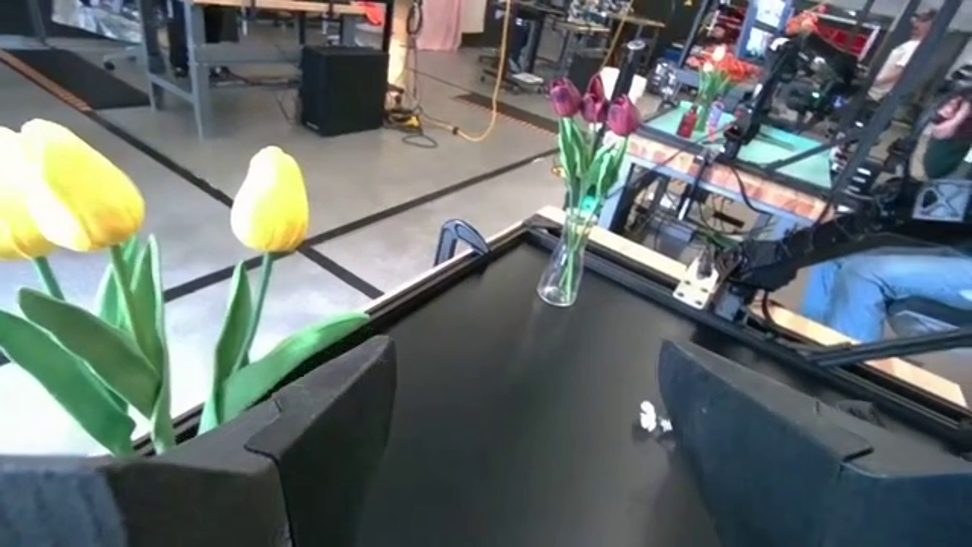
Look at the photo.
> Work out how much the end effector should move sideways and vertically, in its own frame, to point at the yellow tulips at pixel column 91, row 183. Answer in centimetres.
left 15.8 centimetres; up 2.7 centimetres
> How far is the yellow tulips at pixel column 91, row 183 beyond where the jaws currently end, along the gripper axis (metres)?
about 0.085 metres
